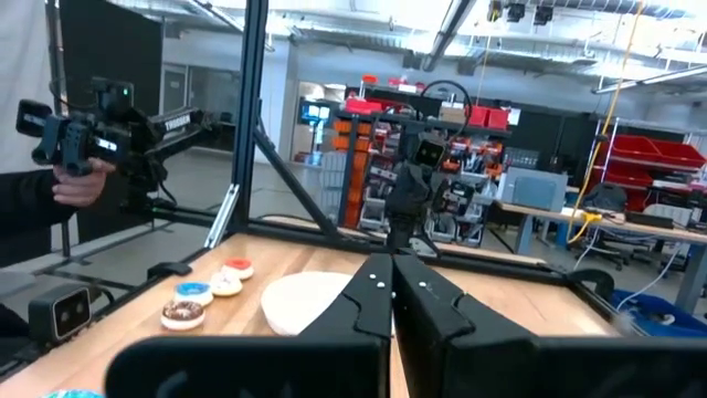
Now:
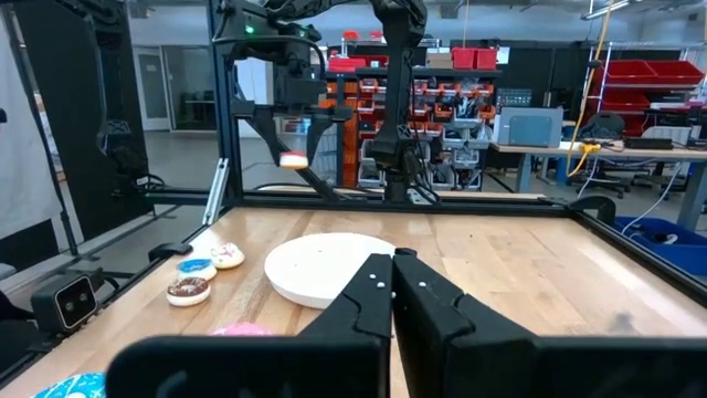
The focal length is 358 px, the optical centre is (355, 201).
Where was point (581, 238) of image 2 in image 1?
[576, 309]
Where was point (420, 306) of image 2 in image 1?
on the gripper
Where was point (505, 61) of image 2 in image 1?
[515, 122]
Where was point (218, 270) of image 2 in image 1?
[214, 297]
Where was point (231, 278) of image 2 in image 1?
[226, 306]
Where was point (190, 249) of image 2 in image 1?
[189, 271]
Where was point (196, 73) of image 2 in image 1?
[217, 95]
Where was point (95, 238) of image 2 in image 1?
[89, 241]
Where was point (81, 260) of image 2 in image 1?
[71, 262]
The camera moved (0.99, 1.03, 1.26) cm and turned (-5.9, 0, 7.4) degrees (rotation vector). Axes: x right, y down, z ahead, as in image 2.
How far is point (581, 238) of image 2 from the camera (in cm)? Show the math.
In image 1: (576, 309)
Lens distortion: small
Without the rotation = (576, 309) rotated by (5.9, 0, -7.4) degrees = (581, 242)
Shift in y = 242 - 238 = 4 px, too small to triangulate
Estimated depth ~ 63.4 cm
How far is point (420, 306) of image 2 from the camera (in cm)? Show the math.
In image 1: it moves with the camera, so can't triangulate
Estimated depth ~ 7.2 cm
